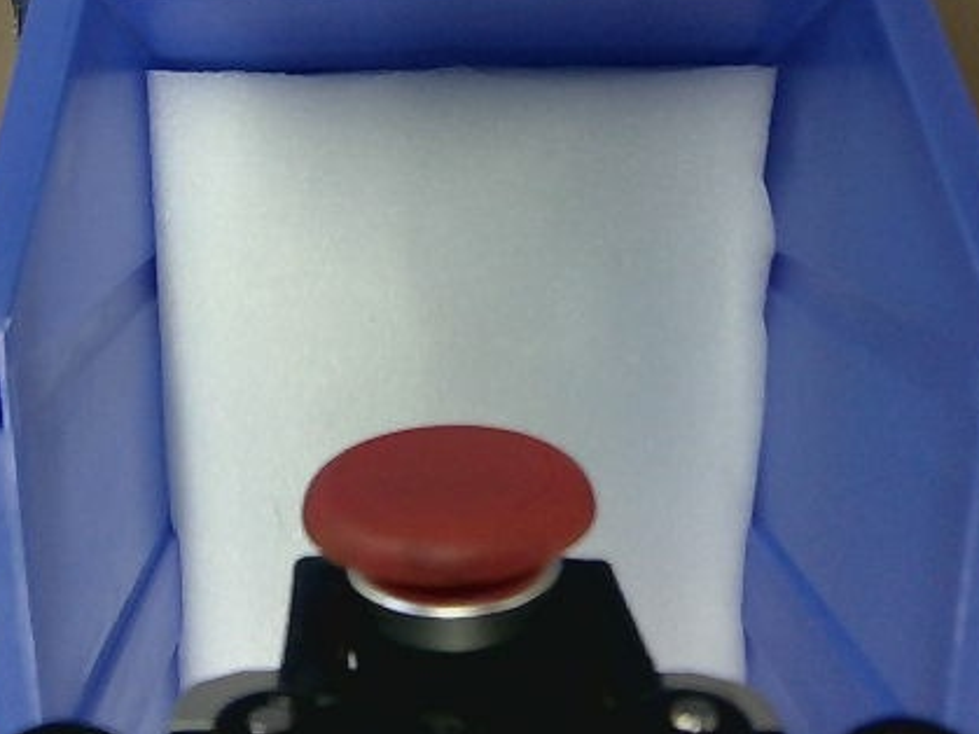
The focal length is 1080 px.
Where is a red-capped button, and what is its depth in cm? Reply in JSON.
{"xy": [449, 510], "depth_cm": 15.0}
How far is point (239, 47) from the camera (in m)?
0.284
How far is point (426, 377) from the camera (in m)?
0.302
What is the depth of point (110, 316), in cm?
27.1
